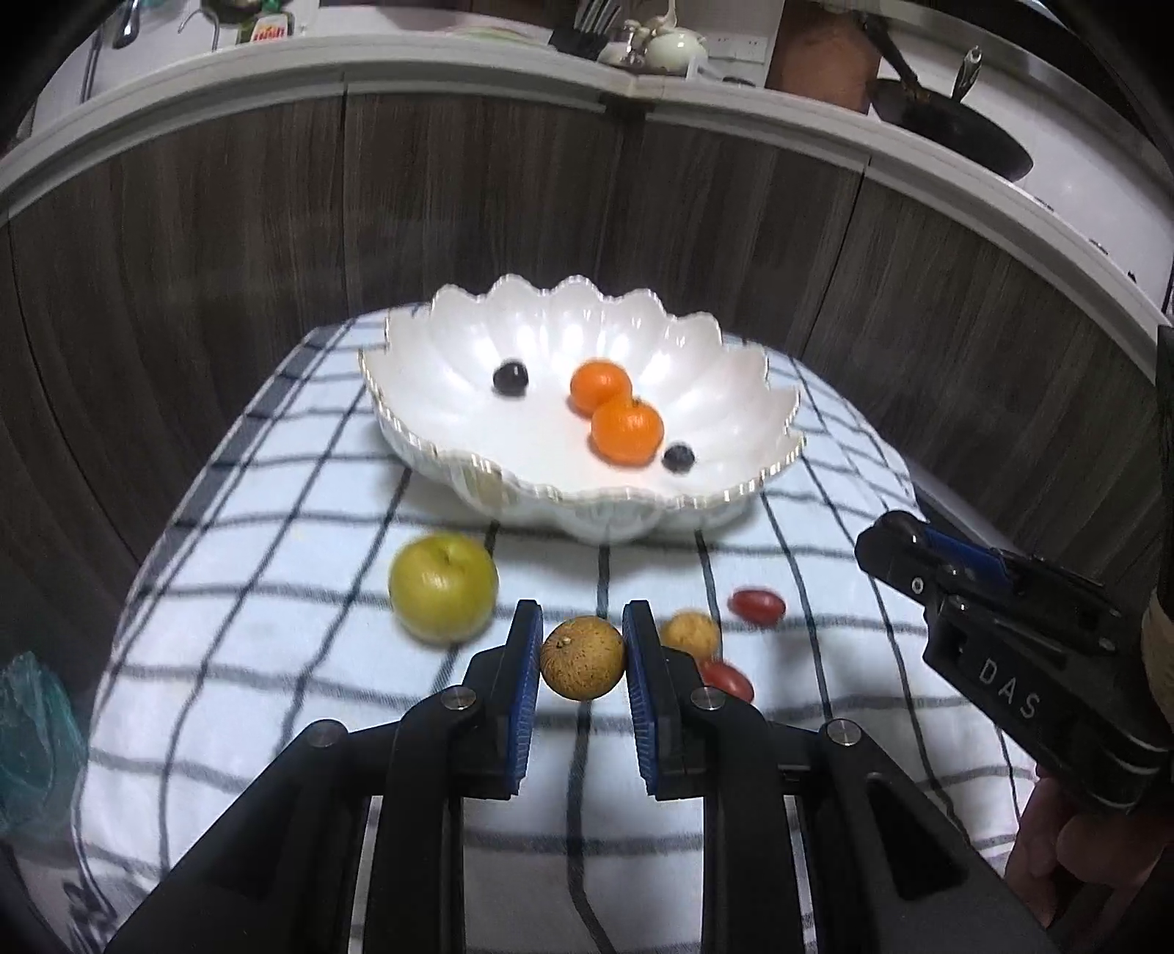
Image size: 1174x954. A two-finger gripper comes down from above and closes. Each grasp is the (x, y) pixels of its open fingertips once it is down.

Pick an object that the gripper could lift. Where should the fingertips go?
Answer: [[563, 457], [679, 438]]

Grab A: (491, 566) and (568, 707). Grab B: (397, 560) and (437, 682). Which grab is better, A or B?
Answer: B

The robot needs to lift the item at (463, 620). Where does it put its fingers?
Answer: [[352, 623], [544, 600]]

